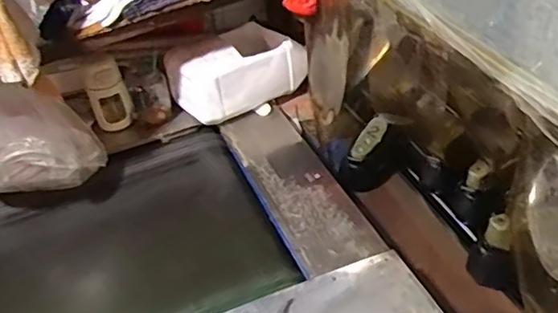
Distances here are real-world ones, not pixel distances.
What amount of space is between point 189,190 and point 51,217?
248 millimetres

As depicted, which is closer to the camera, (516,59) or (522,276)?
(516,59)

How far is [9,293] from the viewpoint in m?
0.967

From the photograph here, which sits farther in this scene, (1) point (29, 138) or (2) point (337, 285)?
(1) point (29, 138)

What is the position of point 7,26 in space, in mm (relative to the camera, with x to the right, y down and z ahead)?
(-375, -180, 799)

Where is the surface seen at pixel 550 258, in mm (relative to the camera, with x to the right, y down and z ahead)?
(404, 153, 860)

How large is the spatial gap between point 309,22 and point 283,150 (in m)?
0.269

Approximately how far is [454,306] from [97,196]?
644 mm

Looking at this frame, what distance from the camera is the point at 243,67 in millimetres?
1119

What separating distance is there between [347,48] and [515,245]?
1.520 ft

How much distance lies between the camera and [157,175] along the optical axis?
1.080m

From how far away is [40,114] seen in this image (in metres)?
0.937

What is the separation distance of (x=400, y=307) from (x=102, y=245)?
51.9 centimetres

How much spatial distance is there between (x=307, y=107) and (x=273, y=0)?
250 mm

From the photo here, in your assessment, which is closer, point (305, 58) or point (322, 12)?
point (322, 12)

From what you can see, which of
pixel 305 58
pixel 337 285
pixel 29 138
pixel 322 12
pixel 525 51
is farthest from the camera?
pixel 305 58

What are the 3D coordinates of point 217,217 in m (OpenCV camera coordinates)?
(-0.104, 0.104, 0.977)

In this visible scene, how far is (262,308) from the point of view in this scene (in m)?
0.784

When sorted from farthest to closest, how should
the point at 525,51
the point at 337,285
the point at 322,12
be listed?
1. the point at 322,12
2. the point at 337,285
3. the point at 525,51

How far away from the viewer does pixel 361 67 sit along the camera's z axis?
3.458ft

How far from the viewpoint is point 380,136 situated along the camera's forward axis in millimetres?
1039

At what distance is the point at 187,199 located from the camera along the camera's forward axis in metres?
1.008

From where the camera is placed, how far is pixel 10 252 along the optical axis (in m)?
0.989
